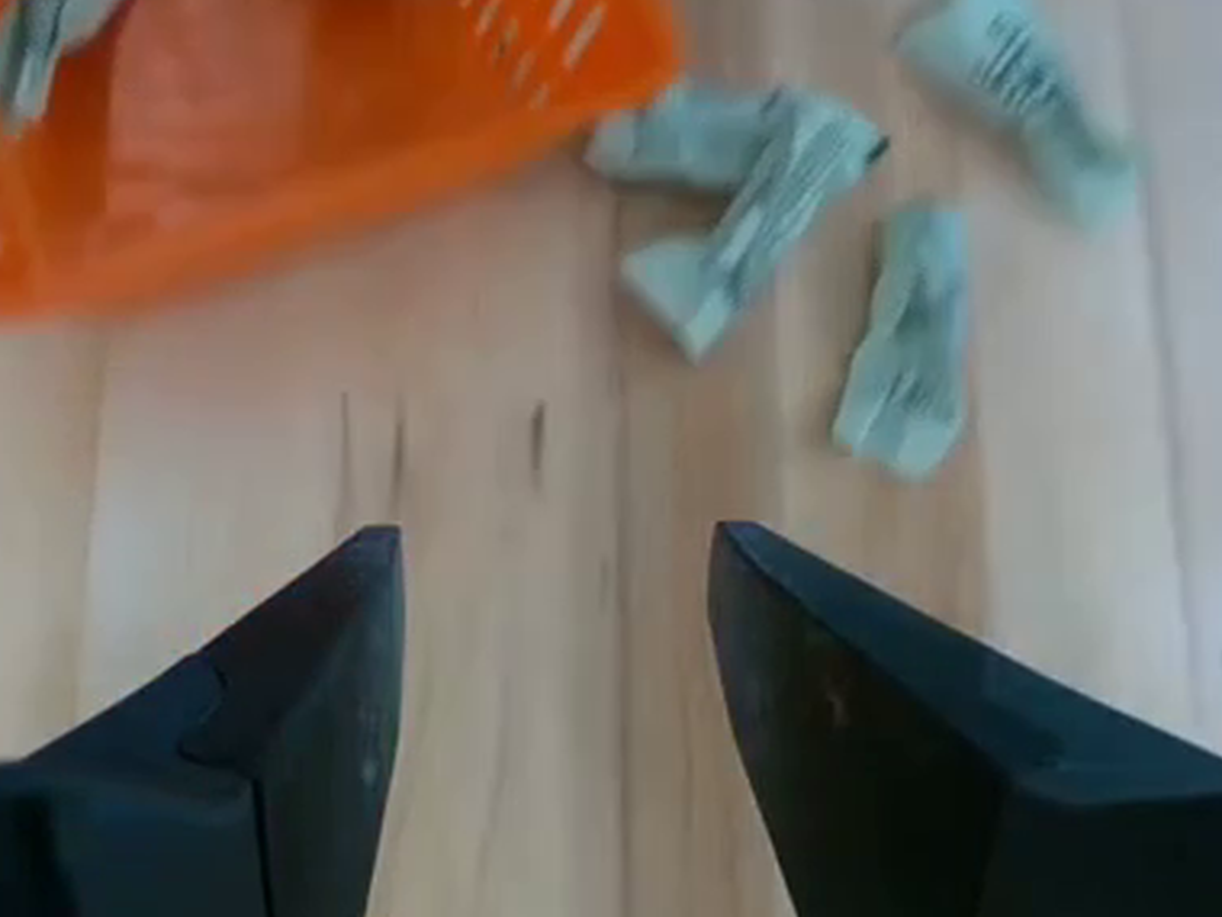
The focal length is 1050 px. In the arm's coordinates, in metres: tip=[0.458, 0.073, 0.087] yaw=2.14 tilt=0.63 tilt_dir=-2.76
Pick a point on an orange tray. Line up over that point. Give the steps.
Orange tray: at (284, 104)
Where the gripper would land: (470, 620)
Offset right in the picture ≈ -0.038 m
Offset up in the picture ≈ 0.098 m
Picture right, in the arm's axes = (cos(yaw), sin(yaw)) = (cos(2.14), sin(2.14)) = (-0.539, 0.842)
Picture up, in the arm's axes = (-sin(yaw), cos(yaw)) = (-0.842, -0.539)
Move = offset right · picture right + offset up · picture up = -0.038 · (-0.539, 0.842) + 0.098 · (-0.842, -0.539) = (-0.062, -0.085) m
Target = tip + move = (0.458, 0.073) + (-0.062, -0.085) = (0.396, -0.012) m
Distance to move = √((-0.062)² + (-0.085)²) = 0.105 m
Lined up to begin with (within 0.02 m)? 0.105 ≥ 0.02, so no
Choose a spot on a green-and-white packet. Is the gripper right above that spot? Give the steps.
Green-and-white packet: at (975, 43)
Where the gripper would land: (470, 620)
Offset right in the picture ≈ 0.109 m
Offset up in the picture ≈ 0.122 m
Picture right, in the arm's axes = (cos(yaw), sin(yaw)) = (cos(2.14), sin(2.14)) = (-0.539, 0.842)
Picture up, in the arm's axes = (-sin(yaw), cos(yaw)) = (-0.842, -0.539)
Move = offset right · picture right + offset up · picture up = 0.109 · (-0.539, 0.842) + 0.122 · (-0.842, -0.539) = (-0.161, 0.026) m
Target = tip + move = (0.458, 0.073) + (-0.161, 0.026) = (0.297, 0.099) m
Distance to move = √((-0.161)² + 0.026²) = 0.163 m
Lined up (within 0.02 m)? 0.163 ≥ 0.02, so no
